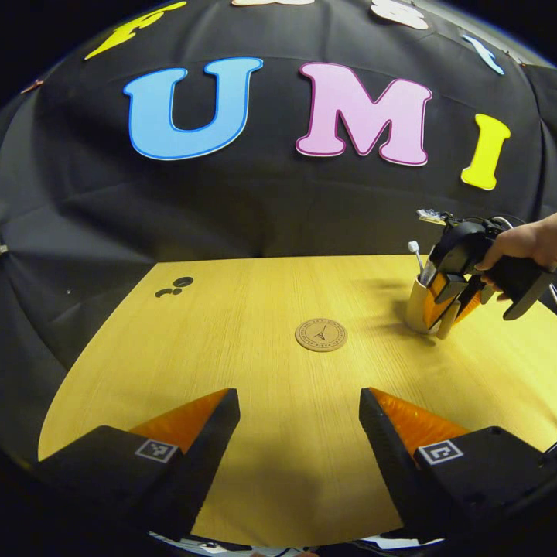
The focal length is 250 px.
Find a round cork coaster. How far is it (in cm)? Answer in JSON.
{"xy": [321, 333], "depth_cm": 42.2}
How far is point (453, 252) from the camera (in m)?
0.269
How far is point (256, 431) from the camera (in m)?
0.248
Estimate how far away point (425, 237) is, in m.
0.699
